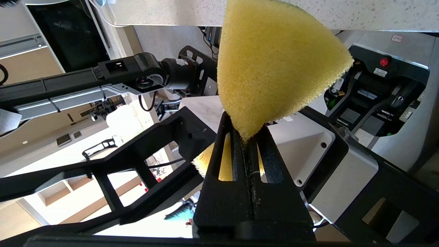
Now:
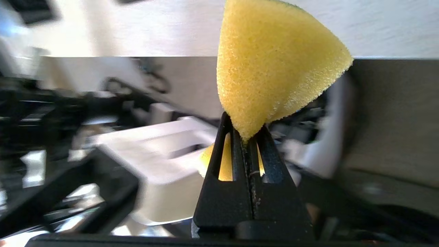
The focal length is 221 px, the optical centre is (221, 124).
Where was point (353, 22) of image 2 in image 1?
out of view
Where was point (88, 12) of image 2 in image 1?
out of view
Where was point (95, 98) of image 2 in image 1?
[171, 65]
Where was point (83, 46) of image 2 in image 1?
[164, 15]
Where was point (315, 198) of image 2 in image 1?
[392, 193]
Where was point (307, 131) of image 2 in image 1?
[380, 122]
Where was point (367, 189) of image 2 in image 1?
out of view
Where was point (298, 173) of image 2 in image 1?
[376, 164]
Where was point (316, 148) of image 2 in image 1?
[389, 141]
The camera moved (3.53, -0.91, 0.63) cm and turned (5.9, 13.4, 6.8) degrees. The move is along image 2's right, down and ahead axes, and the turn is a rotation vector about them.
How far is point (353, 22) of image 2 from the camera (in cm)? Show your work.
Same point in image 1: out of view, so can't triangulate
Estimated depth ≈ 23.4 cm
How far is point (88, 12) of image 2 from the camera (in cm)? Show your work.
Same point in image 1: out of view, so can't triangulate
Estimated depth ≈ 51.8 cm
